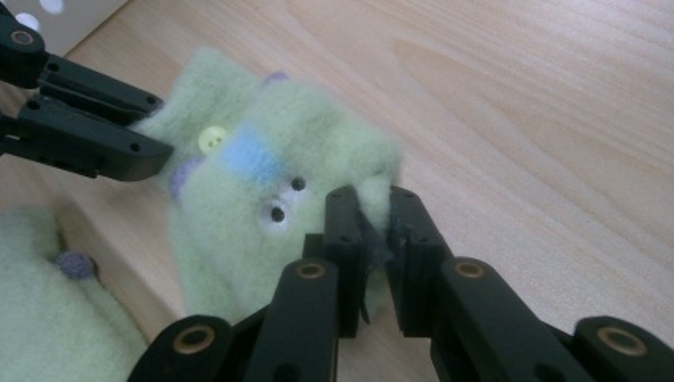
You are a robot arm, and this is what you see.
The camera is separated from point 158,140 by 10.2 centimeters.
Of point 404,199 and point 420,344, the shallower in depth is point 404,199.
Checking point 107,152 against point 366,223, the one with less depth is point 366,223.
